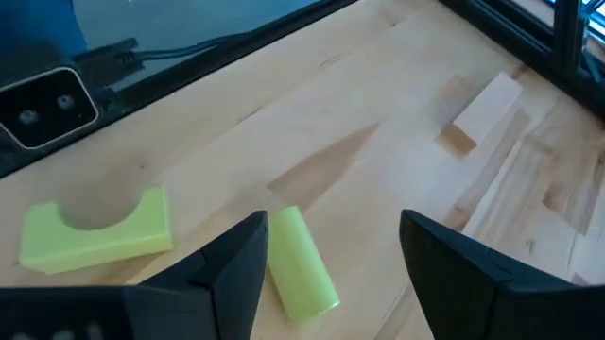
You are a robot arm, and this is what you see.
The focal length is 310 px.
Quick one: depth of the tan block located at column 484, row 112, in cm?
29.4 centimetres
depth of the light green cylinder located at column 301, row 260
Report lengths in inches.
6.6 inches
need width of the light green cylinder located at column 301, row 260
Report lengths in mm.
29 millimetres
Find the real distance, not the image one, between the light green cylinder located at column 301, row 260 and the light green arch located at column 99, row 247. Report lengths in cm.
9.9 centimetres
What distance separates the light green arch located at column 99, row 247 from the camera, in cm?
14.6 centimetres
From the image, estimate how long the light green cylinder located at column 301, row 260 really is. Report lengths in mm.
59 millimetres
